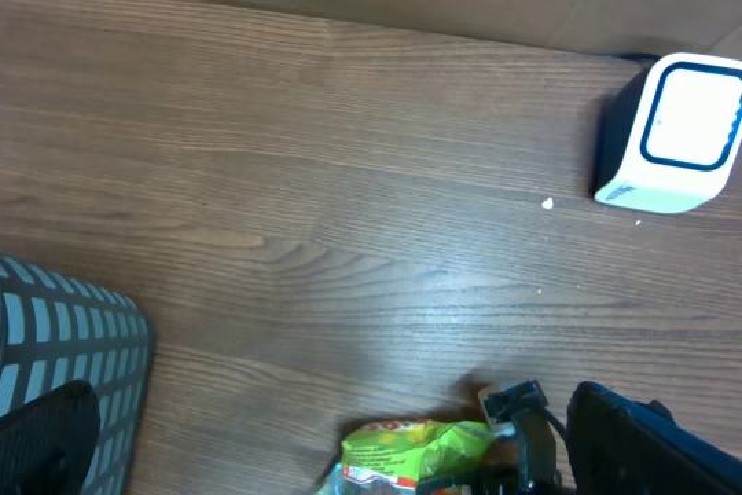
Could you tell me how far to the left or right the white barcode scanner is from the fingers? (in inches) Roughly is fine.

12 inches right

In gripper-forward terms, how far away is the white barcode scanner from the tips? (in inches) Roughly is fine.

13 inches

